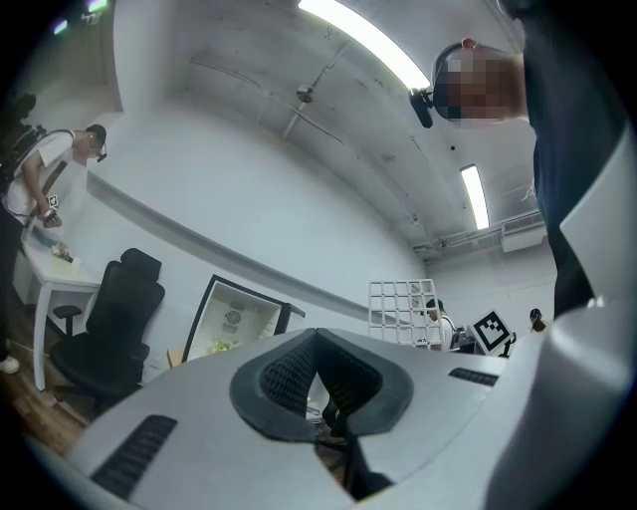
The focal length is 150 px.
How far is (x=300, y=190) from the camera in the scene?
154.5 centimetres

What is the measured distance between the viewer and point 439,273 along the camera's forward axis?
2664 mm

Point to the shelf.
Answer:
(403, 312)

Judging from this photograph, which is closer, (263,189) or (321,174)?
(263,189)

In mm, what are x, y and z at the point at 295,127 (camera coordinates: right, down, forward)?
(-270, -1549, 1503)

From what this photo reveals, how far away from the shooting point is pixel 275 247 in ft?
4.12

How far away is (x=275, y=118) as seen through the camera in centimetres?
141.1

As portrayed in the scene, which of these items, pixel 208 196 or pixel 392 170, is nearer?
pixel 208 196

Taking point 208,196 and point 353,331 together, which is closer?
point 208,196

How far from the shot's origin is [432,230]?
96.26 inches

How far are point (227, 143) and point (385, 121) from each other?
1.76 meters

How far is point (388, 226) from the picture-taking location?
2.37 metres

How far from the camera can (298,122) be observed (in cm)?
143.1

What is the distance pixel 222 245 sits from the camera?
3.385ft

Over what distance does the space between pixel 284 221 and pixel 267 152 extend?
0.86 meters

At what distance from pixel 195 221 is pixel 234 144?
936 mm

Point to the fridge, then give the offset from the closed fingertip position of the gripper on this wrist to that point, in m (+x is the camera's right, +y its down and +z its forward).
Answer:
(237, 320), offset (-0.469, 0.324, 0.660)

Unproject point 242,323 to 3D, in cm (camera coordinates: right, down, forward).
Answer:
(-43.8, 40.0, 78.3)

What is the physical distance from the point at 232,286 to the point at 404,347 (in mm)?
697
